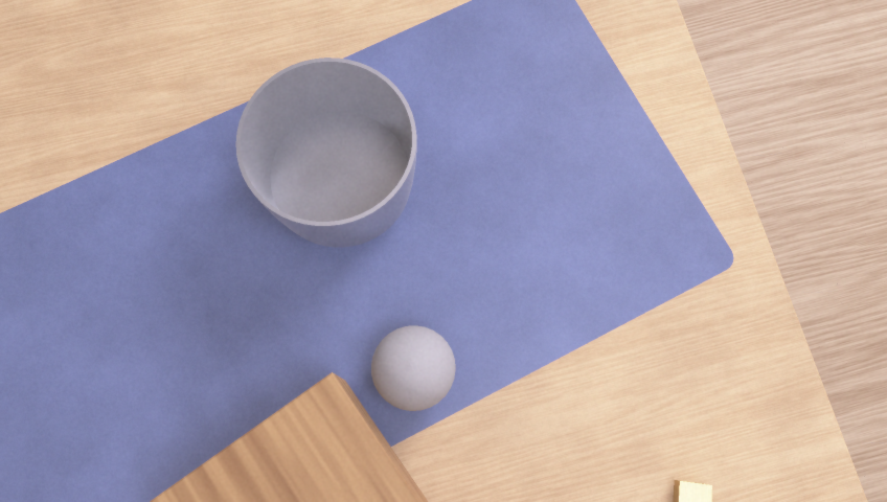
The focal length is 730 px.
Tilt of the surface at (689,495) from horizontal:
0 degrees
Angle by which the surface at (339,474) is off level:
0 degrees
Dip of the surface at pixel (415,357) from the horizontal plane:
10 degrees
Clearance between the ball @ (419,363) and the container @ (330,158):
5.3 cm
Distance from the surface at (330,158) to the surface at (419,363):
13.4 cm
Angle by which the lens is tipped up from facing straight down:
14 degrees
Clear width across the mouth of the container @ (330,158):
8.5 cm
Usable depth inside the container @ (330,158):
5.2 cm
